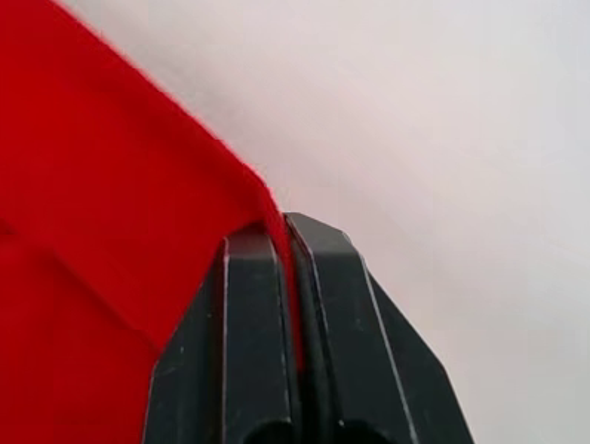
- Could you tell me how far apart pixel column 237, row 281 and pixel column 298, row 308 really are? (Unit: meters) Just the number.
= 0.009
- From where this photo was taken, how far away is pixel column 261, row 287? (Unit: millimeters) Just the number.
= 69
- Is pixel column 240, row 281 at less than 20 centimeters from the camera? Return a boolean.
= true
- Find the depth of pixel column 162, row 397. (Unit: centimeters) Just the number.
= 6.0
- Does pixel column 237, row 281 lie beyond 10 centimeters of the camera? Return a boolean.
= false
